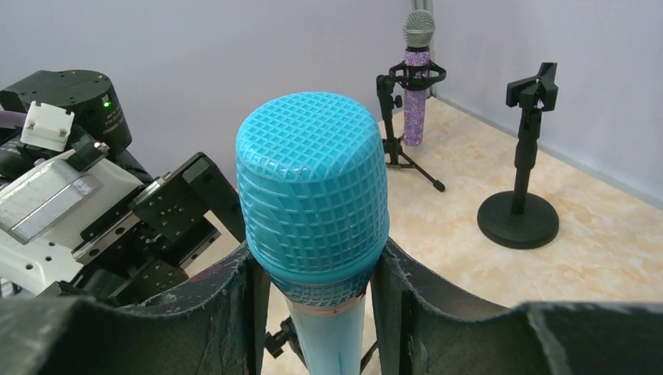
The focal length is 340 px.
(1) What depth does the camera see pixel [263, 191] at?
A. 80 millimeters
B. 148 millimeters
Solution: A
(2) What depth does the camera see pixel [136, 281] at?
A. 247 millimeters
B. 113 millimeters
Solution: A
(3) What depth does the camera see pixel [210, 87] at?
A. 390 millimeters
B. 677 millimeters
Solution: B
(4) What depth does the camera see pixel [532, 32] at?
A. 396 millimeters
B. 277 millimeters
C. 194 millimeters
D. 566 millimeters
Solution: D
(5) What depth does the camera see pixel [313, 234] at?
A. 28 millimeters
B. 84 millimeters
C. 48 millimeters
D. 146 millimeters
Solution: B
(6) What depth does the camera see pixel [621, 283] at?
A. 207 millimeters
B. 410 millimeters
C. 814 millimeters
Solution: B
